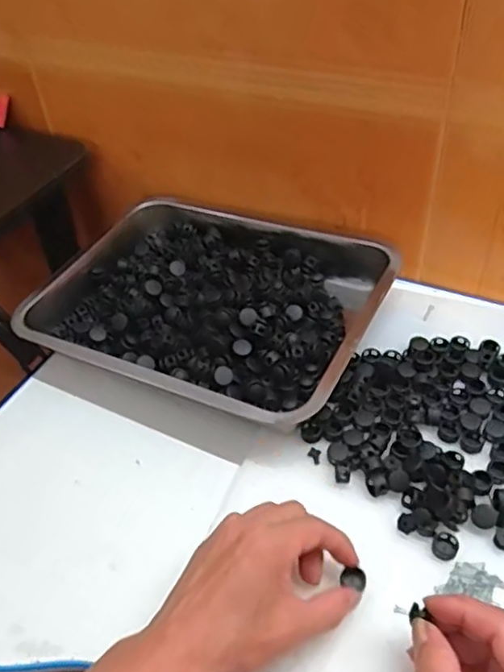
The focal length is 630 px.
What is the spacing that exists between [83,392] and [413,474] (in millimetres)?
318

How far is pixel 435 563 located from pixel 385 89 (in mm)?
379

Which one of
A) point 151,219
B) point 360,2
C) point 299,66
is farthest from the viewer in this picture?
point 151,219

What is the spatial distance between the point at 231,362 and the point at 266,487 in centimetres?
11.6

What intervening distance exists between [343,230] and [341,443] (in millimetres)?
251

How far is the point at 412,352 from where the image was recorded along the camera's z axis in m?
0.55

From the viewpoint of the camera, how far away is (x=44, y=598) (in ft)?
1.44

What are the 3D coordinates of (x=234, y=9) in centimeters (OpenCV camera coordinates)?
(-1.5, -28.0, 54.5)

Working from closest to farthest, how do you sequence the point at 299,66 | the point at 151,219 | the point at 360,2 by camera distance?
1. the point at 360,2
2. the point at 299,66
3. the point at 151,219

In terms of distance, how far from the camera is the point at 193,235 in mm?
681

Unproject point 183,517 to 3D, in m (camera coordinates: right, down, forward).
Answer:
(-0.053, 0.140, 0.477)

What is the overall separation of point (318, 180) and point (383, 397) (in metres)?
0.23

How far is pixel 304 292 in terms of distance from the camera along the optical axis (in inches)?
23.47

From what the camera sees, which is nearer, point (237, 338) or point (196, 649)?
point (196, 649)

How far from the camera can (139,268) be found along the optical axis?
65.2cm

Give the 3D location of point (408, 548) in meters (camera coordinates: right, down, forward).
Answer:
(0.108, 0.147, 0.433)

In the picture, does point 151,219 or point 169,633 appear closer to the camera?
point 169,633

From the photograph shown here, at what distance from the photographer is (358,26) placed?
1.675ft

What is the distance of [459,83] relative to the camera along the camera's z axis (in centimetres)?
50.5

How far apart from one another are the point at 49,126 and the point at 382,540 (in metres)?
0.59

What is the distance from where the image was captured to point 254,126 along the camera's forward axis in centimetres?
61.3

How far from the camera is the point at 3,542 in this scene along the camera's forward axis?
46.6cm
